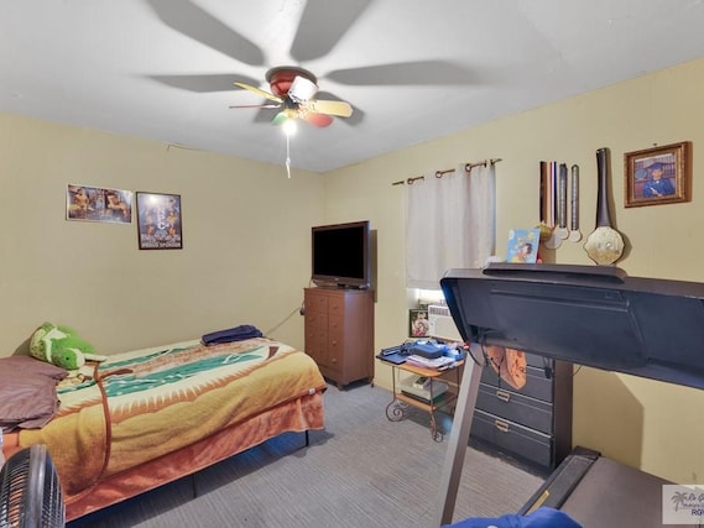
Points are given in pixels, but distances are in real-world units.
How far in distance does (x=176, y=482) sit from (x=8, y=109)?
2.84 metres

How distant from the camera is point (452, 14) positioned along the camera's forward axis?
58.5 inches

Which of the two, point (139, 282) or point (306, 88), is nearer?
point (306, 88)

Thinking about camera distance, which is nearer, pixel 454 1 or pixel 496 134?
pixel 454 1

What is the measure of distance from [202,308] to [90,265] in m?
0.99

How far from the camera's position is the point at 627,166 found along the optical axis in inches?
80.0

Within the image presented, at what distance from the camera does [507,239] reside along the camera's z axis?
8.58 feet

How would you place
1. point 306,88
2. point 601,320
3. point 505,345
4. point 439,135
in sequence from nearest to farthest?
1. point 601,320
2. point 505,345
3. point 306,88
4. point 439,135

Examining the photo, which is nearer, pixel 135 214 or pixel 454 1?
pixel 454 1

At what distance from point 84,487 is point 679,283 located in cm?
247

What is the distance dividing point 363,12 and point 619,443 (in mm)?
2828

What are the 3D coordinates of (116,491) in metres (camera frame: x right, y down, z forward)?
(-1.21, 1.18, 1.78)

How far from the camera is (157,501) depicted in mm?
1997

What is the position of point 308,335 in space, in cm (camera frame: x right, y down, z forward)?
(-49, 83, 393)

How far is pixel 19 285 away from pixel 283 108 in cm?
240

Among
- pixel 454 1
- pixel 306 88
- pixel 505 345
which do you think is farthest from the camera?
pixel 306 88

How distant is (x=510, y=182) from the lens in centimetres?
259

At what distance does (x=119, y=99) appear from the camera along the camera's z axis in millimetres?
2311

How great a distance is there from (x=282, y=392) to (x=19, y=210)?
94.0 inches

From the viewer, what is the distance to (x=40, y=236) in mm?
2659

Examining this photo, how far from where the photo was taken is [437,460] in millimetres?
2310

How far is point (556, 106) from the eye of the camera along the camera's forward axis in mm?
2338

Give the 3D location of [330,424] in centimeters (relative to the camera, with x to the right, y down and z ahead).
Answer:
(-17, 134, 283)
